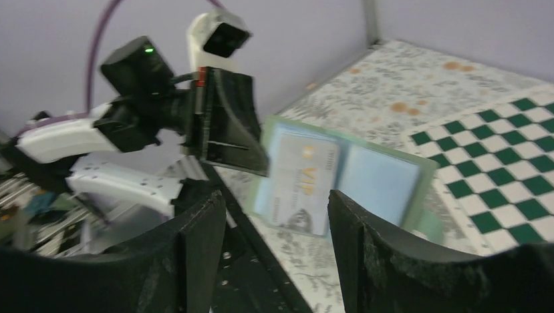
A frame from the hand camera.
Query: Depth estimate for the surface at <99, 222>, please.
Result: Approximately 78.1 cm.
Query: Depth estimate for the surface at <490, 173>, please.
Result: Approximately 53.2 cm.
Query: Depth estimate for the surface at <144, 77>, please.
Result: Approximately 32.3 cm.
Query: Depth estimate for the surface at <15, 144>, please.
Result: Approximately 45.3 cm.
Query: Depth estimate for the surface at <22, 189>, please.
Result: Approximately 104.3 cm.
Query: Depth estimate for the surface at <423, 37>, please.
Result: Approximately 83.6 cm.
